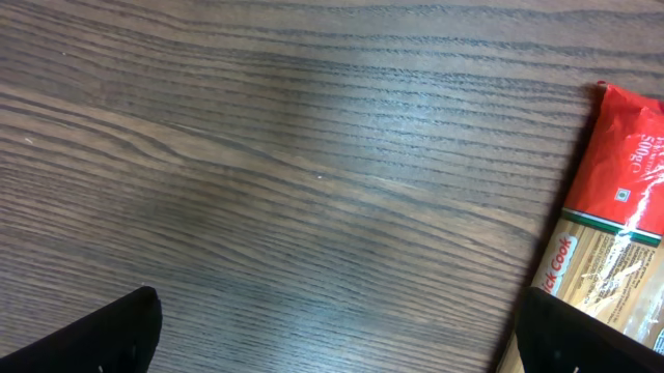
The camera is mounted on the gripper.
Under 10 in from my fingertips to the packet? Yep
